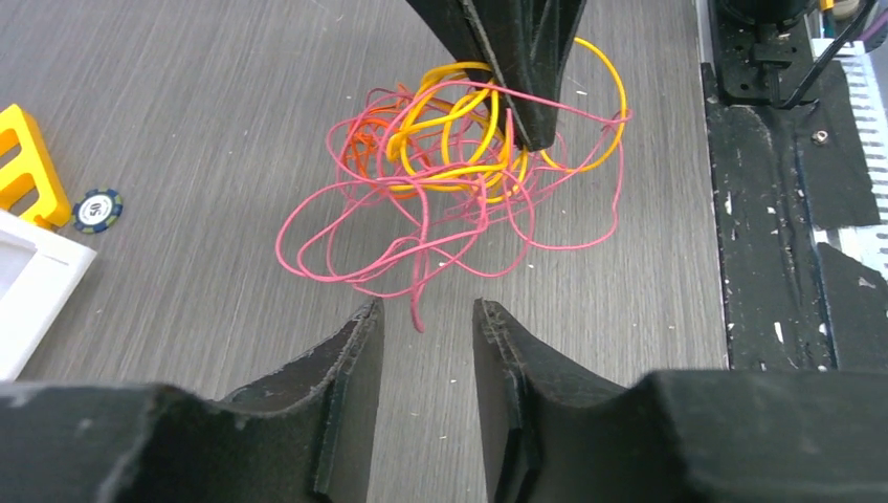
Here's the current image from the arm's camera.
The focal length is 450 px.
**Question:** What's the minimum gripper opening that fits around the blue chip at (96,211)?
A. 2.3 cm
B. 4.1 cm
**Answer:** B

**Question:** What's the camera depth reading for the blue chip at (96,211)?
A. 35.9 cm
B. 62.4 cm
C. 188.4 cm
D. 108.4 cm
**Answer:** A

